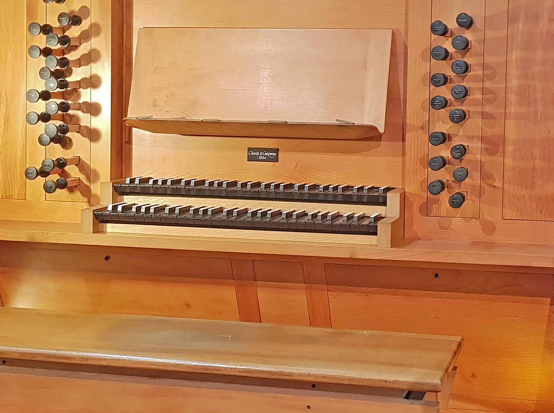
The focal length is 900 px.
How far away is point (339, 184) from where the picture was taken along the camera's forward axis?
3386 millimetres

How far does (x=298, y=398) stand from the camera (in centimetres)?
257

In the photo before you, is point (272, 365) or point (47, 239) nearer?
point (272, 365)

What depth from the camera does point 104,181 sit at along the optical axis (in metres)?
3.46

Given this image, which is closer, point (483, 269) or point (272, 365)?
point (272, 365)

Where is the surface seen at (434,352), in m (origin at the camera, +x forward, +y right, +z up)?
(2.73, 0.48, -0.44)

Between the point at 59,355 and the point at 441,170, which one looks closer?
the point at 59,355

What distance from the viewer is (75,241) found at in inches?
127

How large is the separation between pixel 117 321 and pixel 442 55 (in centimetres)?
145

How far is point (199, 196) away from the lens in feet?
10.8

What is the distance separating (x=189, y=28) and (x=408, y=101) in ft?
2.92

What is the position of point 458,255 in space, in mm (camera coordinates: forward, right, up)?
(3018, 605, -165)

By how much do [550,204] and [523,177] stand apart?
0.43ft

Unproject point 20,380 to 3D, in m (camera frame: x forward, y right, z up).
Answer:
(2.71, -0.78, -0.53)

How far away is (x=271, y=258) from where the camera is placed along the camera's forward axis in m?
3.30

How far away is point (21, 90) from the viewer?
3.56 meters

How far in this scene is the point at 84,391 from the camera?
106 inches

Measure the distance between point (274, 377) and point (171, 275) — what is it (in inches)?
38.2

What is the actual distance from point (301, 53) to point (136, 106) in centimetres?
65

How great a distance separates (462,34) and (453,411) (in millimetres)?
1345

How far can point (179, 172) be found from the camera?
351 cm
